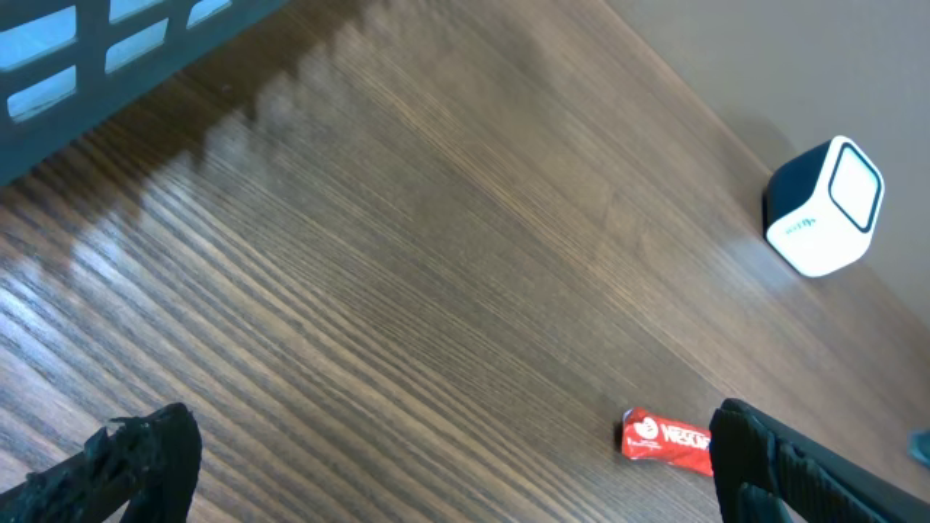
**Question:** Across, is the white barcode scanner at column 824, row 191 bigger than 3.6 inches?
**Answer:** Yes.

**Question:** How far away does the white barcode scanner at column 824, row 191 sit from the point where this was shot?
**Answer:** Around 18.1 inches.

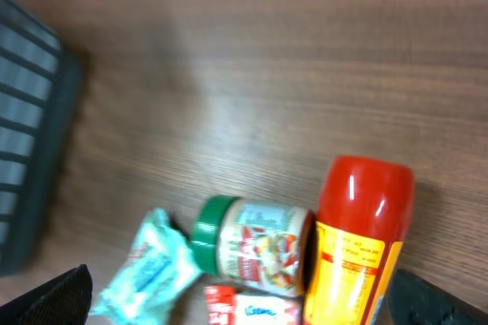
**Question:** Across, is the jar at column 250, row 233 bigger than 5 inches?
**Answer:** No.

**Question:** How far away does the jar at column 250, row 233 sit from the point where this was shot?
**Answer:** Around 8.5 inches.

